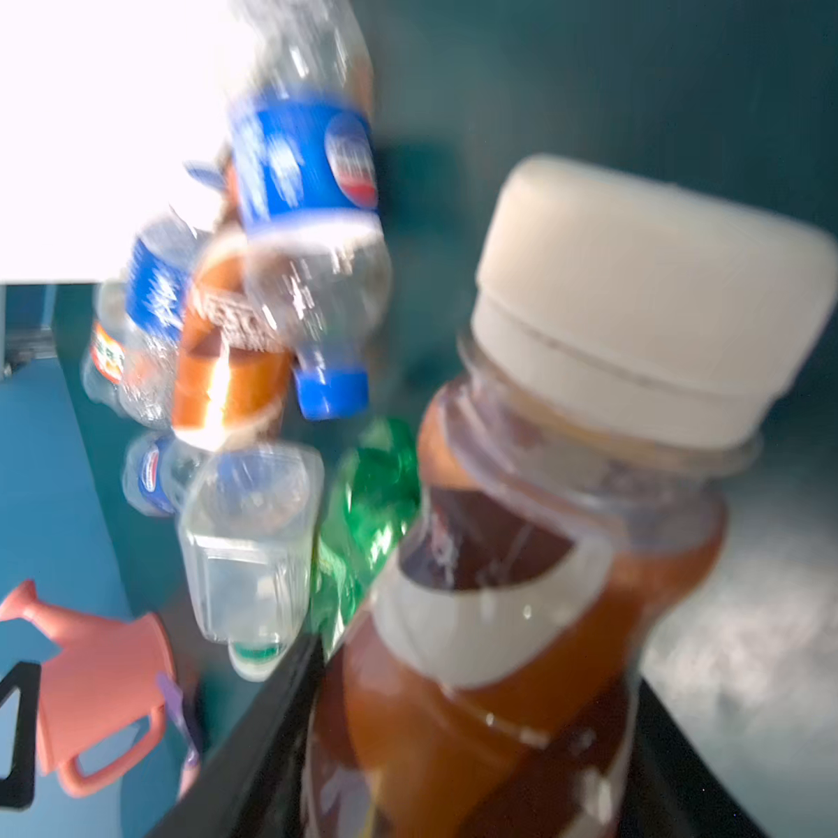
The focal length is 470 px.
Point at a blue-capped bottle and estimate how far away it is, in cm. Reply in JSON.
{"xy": [299, 103], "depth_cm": 17.1}
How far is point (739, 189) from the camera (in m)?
0.129
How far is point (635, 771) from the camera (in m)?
0.066
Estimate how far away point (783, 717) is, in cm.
13.6
